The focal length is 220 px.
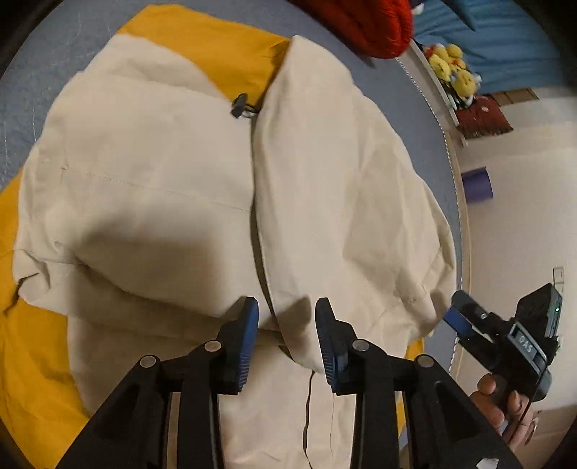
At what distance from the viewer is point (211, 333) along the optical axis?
122 mm

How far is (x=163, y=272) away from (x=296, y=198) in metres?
0.090

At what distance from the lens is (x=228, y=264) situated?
11.9 centimetres

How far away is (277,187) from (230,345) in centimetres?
9.2

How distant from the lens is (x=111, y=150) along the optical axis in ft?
0.254

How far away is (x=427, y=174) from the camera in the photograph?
19.49 inches

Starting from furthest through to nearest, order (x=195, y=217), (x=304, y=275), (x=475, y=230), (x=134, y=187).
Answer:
(x=475, y=230) → (x=304, y=275) → (x=195, y=217) → (x=134, y=187)

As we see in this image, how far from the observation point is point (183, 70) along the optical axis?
0.317 feet

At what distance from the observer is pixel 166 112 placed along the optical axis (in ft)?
0.313

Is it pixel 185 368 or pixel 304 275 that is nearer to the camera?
pixel 185 368

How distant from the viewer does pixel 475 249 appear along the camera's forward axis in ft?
3.218

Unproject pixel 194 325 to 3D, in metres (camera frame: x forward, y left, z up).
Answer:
(0.117, 0.055, -0.048)

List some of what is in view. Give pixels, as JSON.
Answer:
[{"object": "small black cord toggle", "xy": [239, 105]}]

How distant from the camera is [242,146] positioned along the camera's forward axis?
129 mm

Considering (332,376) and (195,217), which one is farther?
(195,217)

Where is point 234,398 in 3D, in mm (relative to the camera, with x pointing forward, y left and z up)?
(119, 35, -103)

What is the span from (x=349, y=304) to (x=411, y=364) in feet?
0.327

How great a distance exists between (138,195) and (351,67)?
0.455 meters
